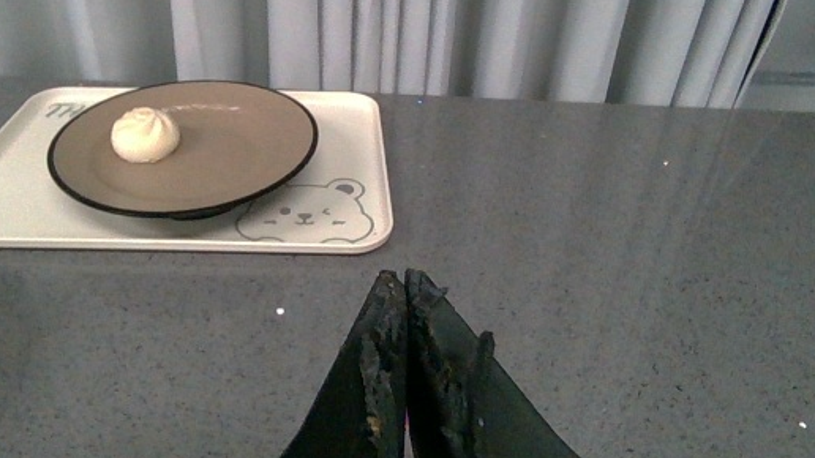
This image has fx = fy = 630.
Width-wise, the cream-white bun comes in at 5.7 cm.
